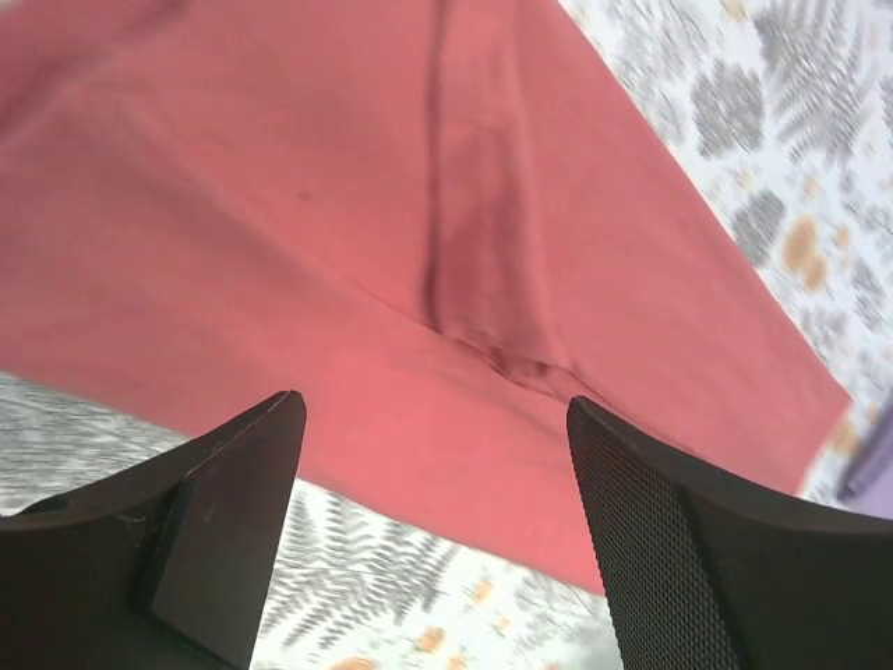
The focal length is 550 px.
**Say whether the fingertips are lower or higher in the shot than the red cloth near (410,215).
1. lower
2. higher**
1.

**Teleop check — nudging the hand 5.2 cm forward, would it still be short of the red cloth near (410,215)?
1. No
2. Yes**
2.

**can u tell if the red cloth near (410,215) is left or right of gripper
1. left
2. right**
1.

